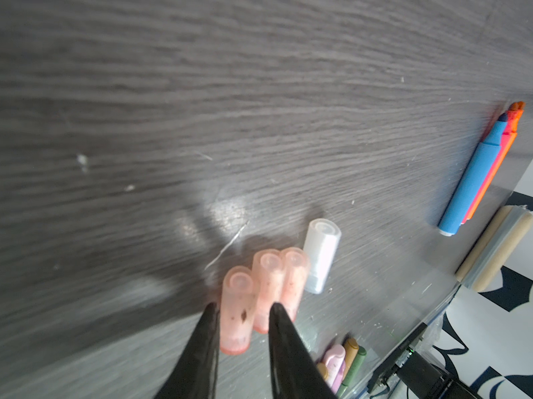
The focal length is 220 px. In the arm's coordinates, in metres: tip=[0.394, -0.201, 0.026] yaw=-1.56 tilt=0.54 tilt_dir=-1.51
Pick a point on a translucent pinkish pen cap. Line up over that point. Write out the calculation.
Translucent pinkish pen cap: at (237, 311)
Going straight down, the gripper lands at: (240, 319)
Error right in the picture ≈ -0.002 m
Error up in the picture ≈ 0.004 m
Picture right, in the arm's axes = (cos(yaw), sin(yaw)) = (cos(-1.56), sin(-1.56)) = (0.011, -1.000)
Picture up, in the arm's axes = (-sin(yaw), cos(yaw)) = (1.000, 0.011)
Move = error right * picture right + error up * picture up = -0.002 * (0.011, -1.000) + 0.004 * (1.000, 0.011) = (0.004, 0.002) m
New position = tip + move = (0.394, -0.201) + (0.004, 0.002) = (0.398, -0.199) m
Length of the move = sqrt(0.004^2 + 0.002^2) = 0.004 m
Lined up before the move (within 0.02 m)? 0.004 < 0.02, so yes
